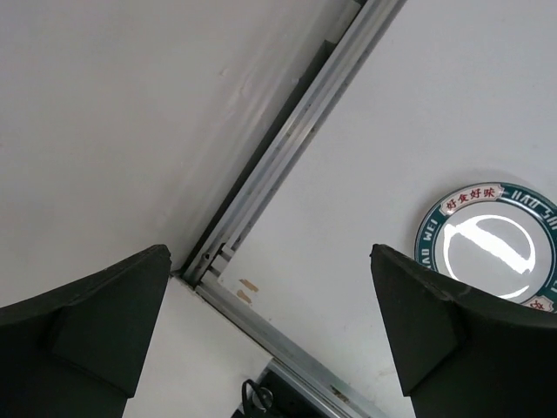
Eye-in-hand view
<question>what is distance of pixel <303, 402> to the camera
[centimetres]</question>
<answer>Depth: 47.0 centimetres.</answer>
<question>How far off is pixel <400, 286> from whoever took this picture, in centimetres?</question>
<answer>11.2 centimetres, roughly.</answer>
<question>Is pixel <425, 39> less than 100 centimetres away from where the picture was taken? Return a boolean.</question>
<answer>True</answer>
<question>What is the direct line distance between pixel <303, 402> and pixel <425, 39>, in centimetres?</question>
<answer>They're about 53.2 centimetres apart.</answer>
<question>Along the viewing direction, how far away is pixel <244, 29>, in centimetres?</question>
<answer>35.6 centimetres or so.</answer>
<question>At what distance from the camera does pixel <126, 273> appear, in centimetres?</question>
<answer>11.1 centimetres.</answer>
